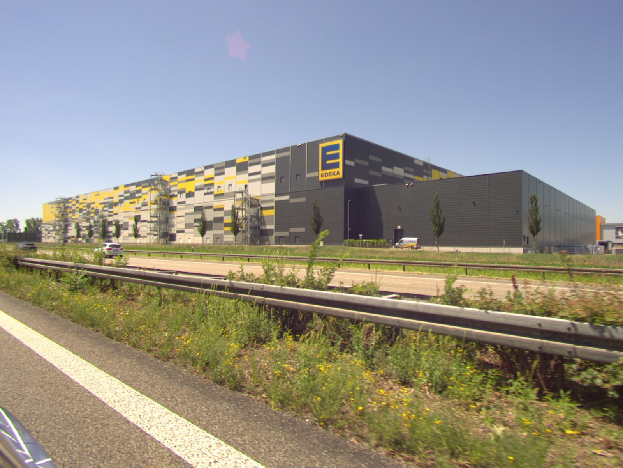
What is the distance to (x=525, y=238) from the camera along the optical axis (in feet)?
251

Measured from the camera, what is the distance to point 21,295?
10.5 m

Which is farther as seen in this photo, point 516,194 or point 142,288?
point 516,194

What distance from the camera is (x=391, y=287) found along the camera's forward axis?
14.5m

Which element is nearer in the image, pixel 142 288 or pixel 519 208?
pixel 142 288

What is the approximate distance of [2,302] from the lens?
31.0 feet

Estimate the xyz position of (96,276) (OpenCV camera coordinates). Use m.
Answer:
(-5.72, 1.11, 10.53)

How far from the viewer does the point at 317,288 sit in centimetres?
1328

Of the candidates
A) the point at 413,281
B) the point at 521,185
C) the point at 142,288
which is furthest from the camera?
the point at 521,185

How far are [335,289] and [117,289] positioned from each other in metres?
6.76

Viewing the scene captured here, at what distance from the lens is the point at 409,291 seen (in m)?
12.8

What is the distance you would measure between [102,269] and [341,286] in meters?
7.65

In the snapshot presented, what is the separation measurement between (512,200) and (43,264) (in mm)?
79126

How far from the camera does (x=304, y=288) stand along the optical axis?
13.3 metres

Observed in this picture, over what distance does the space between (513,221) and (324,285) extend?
72.7m

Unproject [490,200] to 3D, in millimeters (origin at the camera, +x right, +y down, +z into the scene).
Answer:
(36743, -6649, 78679)

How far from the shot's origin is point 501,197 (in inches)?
3031

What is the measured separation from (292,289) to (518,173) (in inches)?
2982

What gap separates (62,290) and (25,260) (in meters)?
6.39

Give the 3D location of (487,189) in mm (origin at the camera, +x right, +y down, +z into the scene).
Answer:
(36323, -8791, 79001)

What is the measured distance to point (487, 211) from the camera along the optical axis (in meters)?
78.8

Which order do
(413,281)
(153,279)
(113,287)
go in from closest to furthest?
(153,279) → (113,287) → (413,281)
